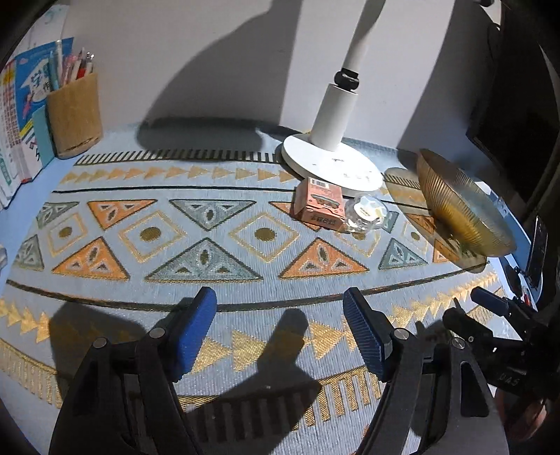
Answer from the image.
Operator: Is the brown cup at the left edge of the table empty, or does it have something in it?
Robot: It has pens in it
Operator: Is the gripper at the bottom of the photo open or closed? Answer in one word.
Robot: Open
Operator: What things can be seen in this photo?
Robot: A patterned tabletop holds a small reddish block, a small clear round object, a white round base with a pole, a bowl, a holder of pens and some printed papers or packaging, with black gripper fingers in front.
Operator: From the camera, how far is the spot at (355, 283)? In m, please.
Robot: 0.171
